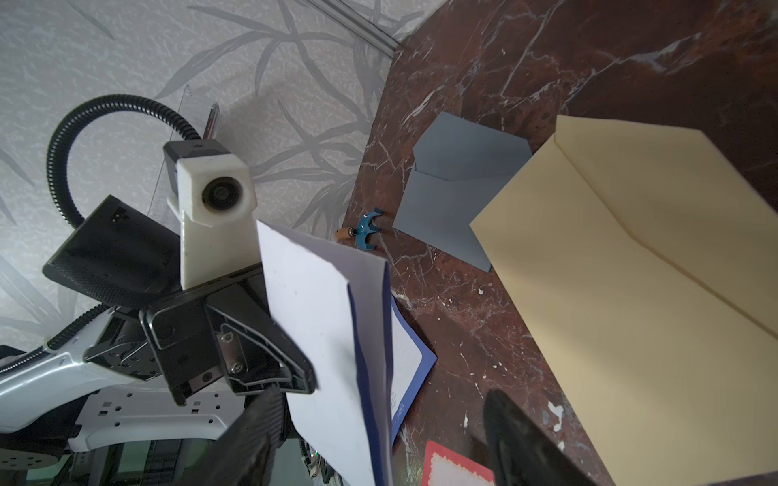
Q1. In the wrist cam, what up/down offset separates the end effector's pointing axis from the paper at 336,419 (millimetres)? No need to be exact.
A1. down 28 mm

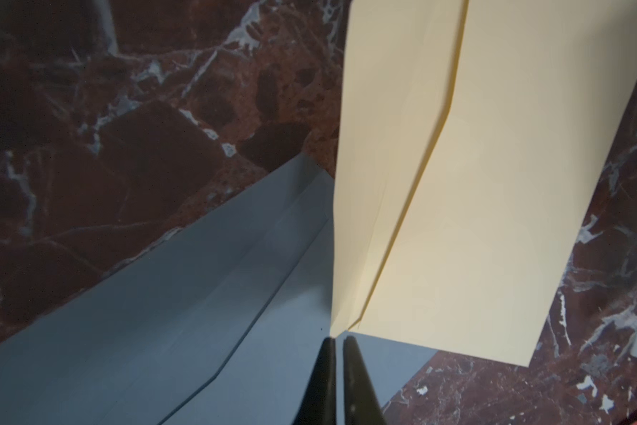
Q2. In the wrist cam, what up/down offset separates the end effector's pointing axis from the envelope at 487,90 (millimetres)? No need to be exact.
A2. up 85 mm

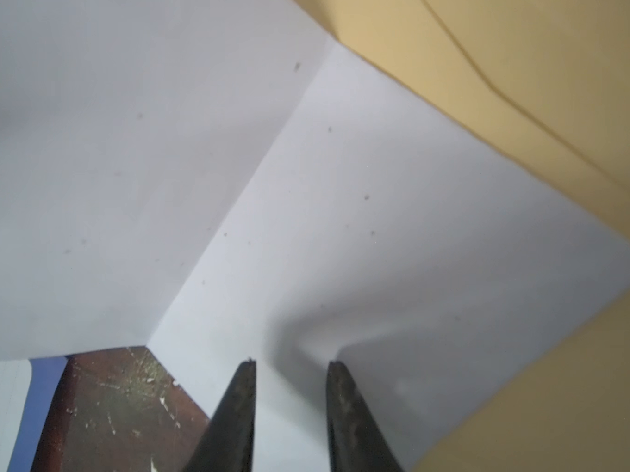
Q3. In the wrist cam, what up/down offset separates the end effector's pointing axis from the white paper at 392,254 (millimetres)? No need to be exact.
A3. up 35 mm

